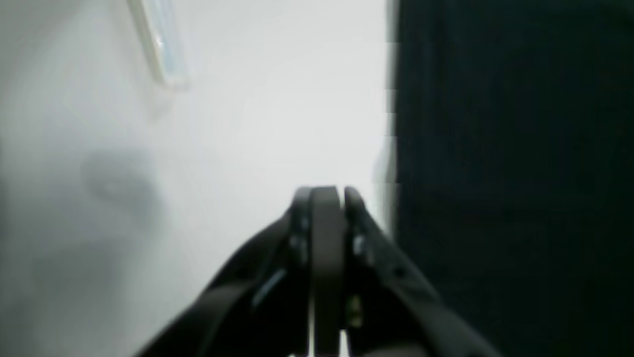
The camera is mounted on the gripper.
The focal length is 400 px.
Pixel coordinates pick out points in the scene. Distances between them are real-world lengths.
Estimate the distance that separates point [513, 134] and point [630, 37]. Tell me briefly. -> Straight-line distance, point [513, 134] to point [630, 37]: 82 mm.
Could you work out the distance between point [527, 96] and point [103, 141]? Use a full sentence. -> The vector from point [527, 96] to point [103, 141] has a length of 244 mm.
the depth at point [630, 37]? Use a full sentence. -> Point [630, 37] has a depth from the camera of 216 mm.
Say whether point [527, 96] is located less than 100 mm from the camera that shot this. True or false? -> False.
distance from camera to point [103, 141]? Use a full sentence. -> The picture puts point [103, 141] at a depth of 245 mm.
